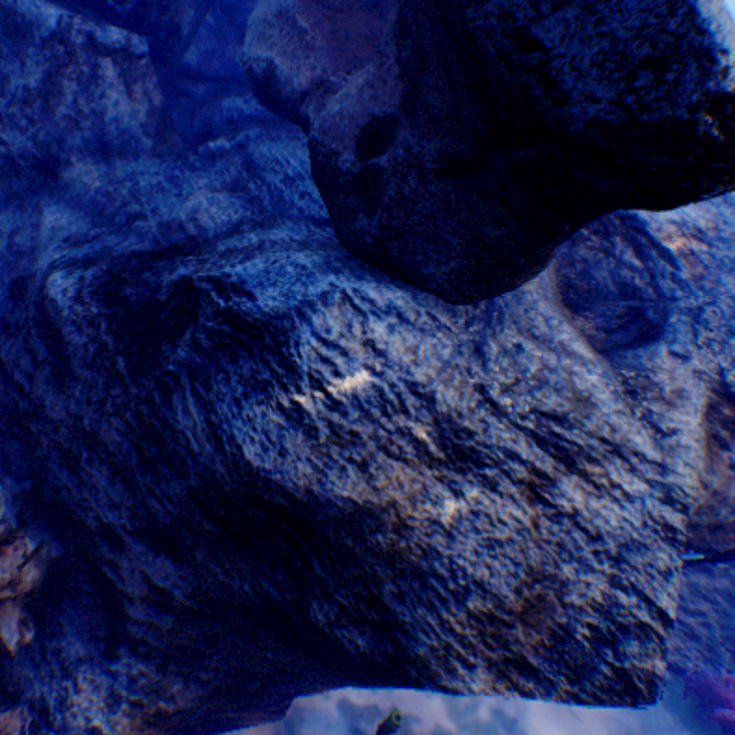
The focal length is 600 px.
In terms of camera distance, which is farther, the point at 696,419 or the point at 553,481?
the point at 696,419

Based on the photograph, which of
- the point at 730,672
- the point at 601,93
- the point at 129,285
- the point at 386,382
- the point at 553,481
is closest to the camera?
the point at 601,93

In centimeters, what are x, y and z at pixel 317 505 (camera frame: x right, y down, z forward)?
(-20, 48, 219)

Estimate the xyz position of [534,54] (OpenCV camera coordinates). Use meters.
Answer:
(0.41, -0.79, 1.48)

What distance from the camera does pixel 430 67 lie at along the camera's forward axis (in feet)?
6.55

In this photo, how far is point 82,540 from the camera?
2.66m

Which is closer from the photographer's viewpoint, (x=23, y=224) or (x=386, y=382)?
(x=386, y=382)

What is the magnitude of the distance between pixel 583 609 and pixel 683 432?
0.84 metres

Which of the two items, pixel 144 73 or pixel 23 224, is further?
pixel 144 73

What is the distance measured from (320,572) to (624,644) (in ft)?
3.78

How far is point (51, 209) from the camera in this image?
3.15 meters

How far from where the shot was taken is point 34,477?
8.97 ft

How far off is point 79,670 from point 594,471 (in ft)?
7.63

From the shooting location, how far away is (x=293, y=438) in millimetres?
2107

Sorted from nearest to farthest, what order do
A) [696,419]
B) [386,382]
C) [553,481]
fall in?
[386,382]
[553,481]
[696,419]

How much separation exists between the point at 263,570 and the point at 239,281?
1.13m

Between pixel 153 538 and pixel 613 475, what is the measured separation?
1.86 m

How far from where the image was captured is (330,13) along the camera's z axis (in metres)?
3.11

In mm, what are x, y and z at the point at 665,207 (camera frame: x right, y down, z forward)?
(732, -412, 1567)

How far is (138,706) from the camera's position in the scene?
2.72 metres

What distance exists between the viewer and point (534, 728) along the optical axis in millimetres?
4302

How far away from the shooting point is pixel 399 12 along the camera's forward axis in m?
2.18

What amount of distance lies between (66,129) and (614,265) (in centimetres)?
316
